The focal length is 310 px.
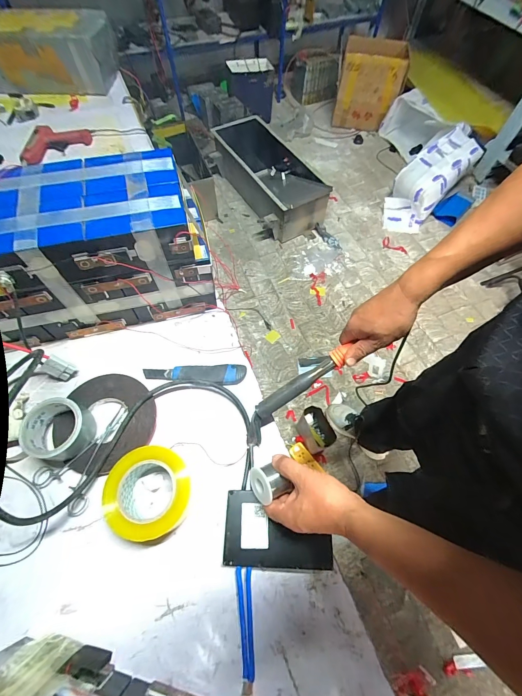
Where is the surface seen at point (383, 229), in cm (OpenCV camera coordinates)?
(71.0, -68.4, 178.6)

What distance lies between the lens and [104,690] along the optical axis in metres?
0.369

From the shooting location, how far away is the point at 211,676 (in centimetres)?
41.3

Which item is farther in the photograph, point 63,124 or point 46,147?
point 63,124

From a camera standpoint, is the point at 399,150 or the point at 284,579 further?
the point at 399,150

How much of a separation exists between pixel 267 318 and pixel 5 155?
1.100 metres

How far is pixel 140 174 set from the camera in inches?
20.22

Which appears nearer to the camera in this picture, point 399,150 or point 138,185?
point 138,185

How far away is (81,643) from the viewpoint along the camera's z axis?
1.381 feet

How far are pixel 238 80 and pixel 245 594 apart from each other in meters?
2.856

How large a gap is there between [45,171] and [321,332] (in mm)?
1191

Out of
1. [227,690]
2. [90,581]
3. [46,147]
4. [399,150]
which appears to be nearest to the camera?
[227,690]

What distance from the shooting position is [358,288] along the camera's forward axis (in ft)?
5.263

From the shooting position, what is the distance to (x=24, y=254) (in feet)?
1.449

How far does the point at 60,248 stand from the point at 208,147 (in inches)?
82.92

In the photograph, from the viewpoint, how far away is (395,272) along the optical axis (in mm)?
1645

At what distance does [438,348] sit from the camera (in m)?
1.450

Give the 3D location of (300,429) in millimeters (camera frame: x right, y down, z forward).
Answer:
(159, 327, 1242)

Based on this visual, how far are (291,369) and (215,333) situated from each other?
807 mm

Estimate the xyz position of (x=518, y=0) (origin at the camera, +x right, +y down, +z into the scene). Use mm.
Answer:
(1234, -1670, 1484)

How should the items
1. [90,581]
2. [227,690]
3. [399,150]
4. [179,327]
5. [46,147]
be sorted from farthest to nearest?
[399,150] → [46,147] → [179,327] → [90,581] → [227,690]

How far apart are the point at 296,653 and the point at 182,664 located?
0.513 feet

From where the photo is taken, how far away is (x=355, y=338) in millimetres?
473
